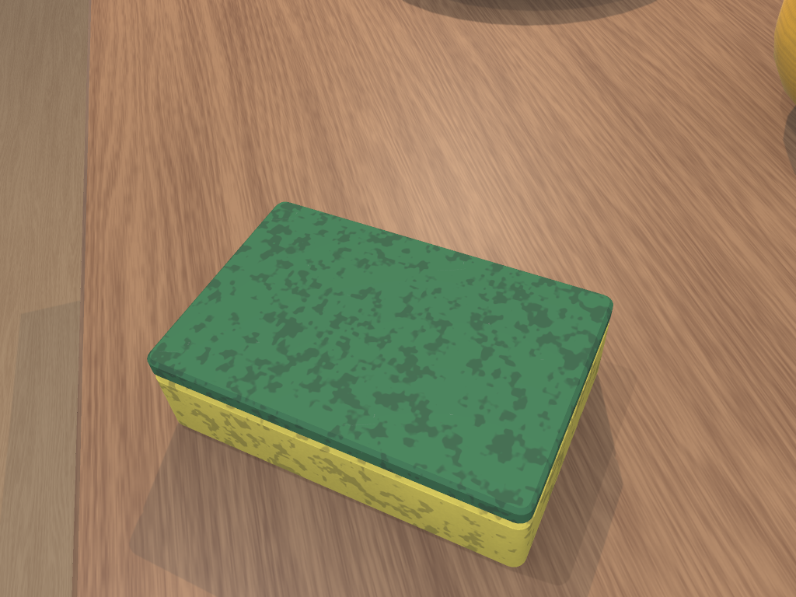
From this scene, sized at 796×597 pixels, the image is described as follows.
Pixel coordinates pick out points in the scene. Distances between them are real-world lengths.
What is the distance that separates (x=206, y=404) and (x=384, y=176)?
0.388ft

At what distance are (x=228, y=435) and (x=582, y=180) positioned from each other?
14.9 cm

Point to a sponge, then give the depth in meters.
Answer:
(391, 373), 0.176 meters

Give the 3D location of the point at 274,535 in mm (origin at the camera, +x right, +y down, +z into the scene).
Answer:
(-30, 57, 183)

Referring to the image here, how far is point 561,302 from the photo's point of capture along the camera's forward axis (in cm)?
18.7

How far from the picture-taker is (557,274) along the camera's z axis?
0.768 ft

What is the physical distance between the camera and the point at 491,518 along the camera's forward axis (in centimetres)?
15.9

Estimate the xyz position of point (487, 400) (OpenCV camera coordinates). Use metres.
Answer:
(0.020, 0.023, 0.170)

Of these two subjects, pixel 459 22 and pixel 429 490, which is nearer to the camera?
pixel 429 490

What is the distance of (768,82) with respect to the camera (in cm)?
29.5

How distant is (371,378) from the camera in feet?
0.575

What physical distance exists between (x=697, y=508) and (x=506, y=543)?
0.051m

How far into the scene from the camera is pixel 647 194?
256mm

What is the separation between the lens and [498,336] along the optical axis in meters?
0.181

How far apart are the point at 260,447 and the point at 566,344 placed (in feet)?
0.261

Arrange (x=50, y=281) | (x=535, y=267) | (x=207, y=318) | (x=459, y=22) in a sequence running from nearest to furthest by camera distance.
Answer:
1. (x=207, y=318)
2. (x=535, y=267)
3. (x=459, y=22)
4. (x=50, y=281)

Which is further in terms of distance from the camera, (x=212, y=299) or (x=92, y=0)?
(x=92, y=0)

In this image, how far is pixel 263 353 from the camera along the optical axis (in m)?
0.182
